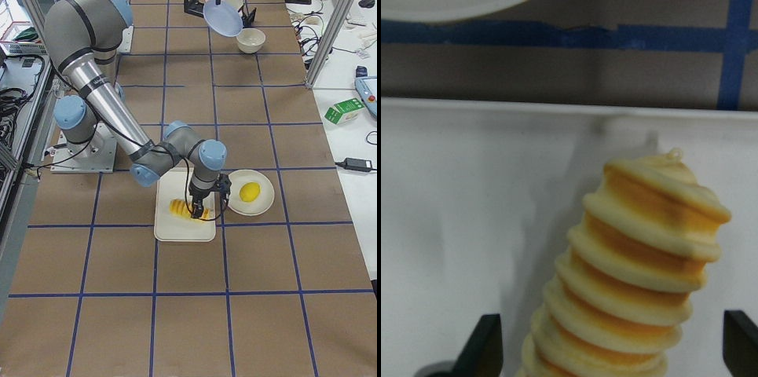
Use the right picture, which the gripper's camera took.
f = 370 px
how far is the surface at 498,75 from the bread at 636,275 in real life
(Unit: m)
Approximately 0.102 meters.

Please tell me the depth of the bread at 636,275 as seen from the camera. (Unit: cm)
Approximately 13.9 centimeters.

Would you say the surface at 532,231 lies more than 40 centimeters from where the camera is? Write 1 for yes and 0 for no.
0

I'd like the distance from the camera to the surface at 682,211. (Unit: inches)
Approximately 5.4 inches.

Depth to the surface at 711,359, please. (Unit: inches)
Approximately 8.1 inches.

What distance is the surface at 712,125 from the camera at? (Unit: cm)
Approximately 16.4 centimeters.

